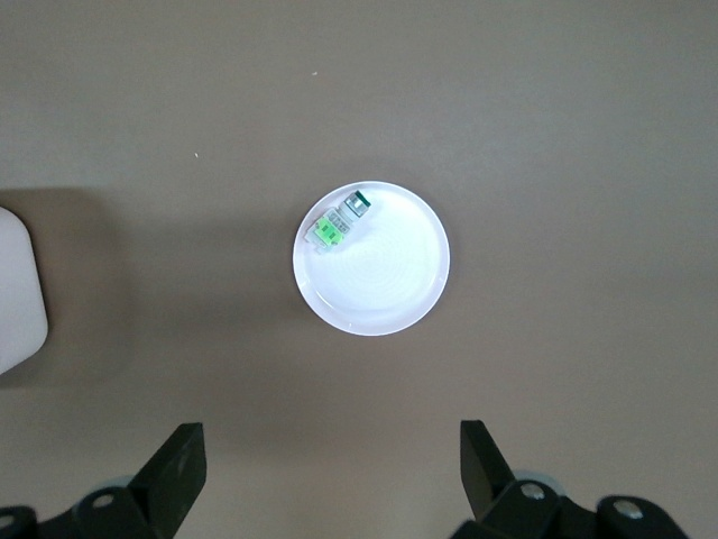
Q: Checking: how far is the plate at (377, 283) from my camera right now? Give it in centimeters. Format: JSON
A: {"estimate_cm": 53}
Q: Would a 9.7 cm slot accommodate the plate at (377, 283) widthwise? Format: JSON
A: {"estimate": false}
